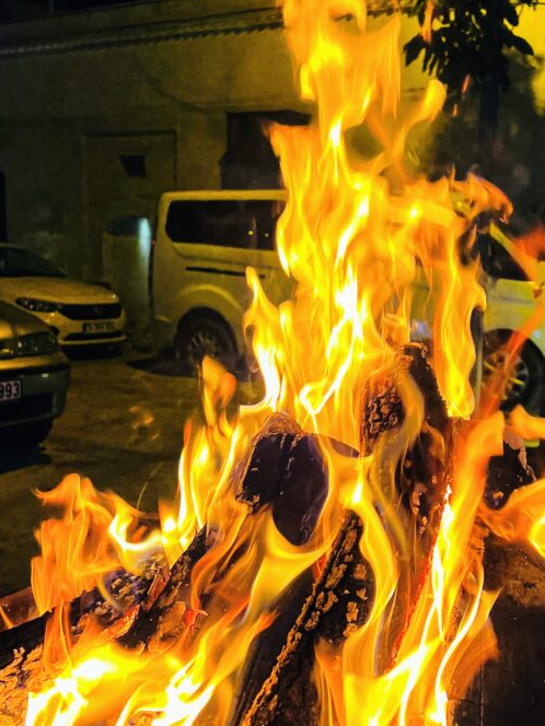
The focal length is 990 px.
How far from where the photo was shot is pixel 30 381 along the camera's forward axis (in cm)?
875

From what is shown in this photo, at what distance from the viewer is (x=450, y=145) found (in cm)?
1581

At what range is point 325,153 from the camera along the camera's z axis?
11.7 feet

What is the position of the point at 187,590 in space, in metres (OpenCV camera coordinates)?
(-0.23, 0.61, 2.65)

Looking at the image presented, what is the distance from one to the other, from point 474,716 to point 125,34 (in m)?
20.3

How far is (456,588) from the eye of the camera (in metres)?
2.43

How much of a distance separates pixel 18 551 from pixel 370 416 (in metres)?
4.33

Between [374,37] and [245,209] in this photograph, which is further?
[245,209]

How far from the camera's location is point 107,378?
45.3ft

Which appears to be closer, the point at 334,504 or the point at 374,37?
the point at 334,504

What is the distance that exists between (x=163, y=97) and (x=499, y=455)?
1856 centimetres

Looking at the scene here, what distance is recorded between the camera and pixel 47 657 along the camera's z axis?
281 centimetres

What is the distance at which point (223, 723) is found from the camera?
2.36 m

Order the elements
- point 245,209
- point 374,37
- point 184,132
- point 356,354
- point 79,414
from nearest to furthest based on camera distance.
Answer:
1. point 356,354
2. point 374,37
3. point 79,414
4. point 245,209
5. point 184,132

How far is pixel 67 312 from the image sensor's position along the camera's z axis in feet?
48.7

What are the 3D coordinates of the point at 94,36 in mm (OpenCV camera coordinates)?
(-3747, -6901, 21262)

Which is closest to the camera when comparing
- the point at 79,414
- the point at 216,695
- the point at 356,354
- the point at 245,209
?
the point at 216,695

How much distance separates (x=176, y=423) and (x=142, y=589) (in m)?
7.85

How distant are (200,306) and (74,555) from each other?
10.7 m

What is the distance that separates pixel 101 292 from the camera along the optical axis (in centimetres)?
1546

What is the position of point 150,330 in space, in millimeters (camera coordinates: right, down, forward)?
(-1927, -508, 15835)

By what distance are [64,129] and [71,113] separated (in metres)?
0.44

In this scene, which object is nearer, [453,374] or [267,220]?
[453,374]
